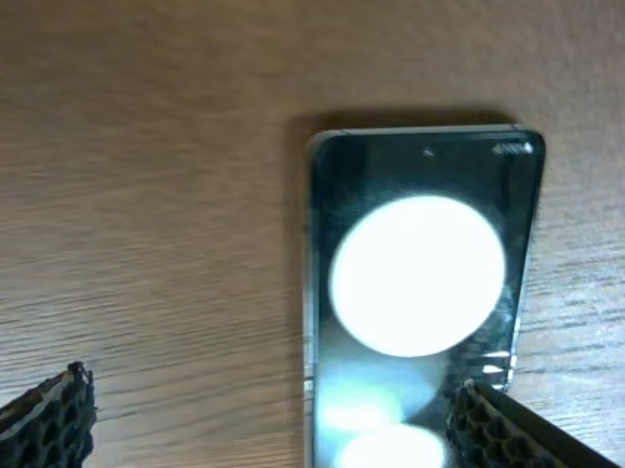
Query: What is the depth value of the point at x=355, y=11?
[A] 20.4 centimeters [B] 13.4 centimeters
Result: [B] 13.4 centimeters
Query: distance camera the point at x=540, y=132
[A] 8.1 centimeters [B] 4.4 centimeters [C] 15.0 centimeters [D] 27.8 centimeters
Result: [C] 15.0 centimeters
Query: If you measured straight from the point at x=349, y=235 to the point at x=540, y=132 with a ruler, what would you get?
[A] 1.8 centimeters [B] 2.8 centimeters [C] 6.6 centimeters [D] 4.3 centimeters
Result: [C] 6.6 centimeters
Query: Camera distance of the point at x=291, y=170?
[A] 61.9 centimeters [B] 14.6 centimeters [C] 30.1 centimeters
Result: [B] 14.6 centimeters
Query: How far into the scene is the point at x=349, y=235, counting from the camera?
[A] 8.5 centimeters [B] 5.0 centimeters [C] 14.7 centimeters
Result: [C] 14.7 centimeters
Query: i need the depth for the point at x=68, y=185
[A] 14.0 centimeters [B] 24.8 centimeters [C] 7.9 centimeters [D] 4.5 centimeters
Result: [A] 14.0 centimeters
